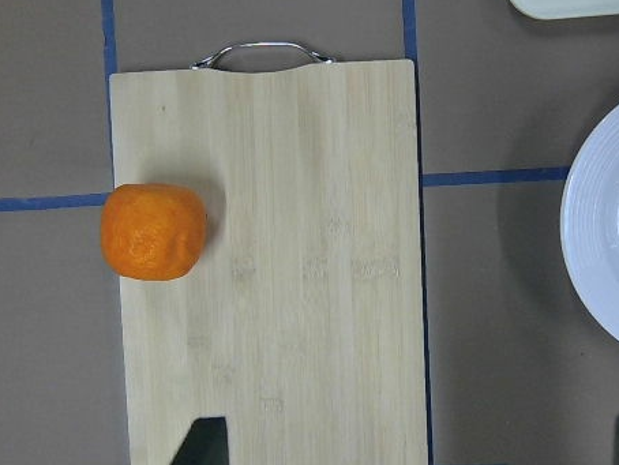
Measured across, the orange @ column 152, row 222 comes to 70 mm.
